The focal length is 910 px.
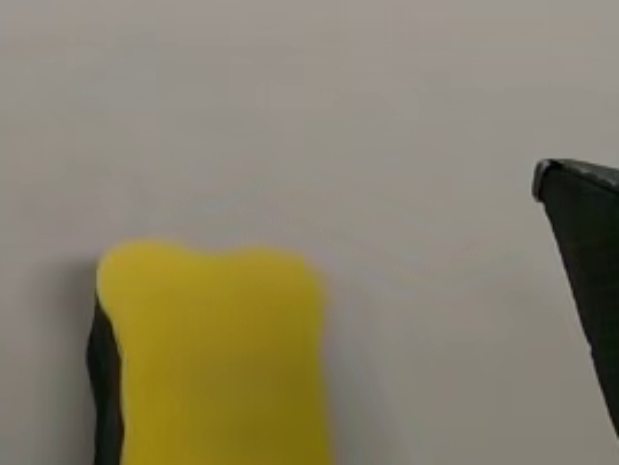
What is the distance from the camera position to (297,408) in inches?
5.54

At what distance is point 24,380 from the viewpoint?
0.486 feet

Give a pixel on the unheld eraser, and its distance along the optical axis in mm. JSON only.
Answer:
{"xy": [228, 443], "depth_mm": 134}

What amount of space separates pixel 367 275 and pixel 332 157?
0.109ft

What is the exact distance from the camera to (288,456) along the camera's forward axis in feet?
0.446

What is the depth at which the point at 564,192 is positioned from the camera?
0.106m

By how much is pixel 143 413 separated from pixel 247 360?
1.9 centimetres

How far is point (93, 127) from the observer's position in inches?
7.44

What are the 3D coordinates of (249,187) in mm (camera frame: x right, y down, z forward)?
(-12, -9, 189)

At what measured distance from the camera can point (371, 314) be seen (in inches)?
6.78

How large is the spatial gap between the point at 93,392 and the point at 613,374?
86mm

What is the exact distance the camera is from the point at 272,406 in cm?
14.0

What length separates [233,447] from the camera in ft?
0.440

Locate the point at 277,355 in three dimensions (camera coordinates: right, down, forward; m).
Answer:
(-0.005, 0.019, 0.145)

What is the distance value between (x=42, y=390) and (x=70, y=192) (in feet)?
0.144
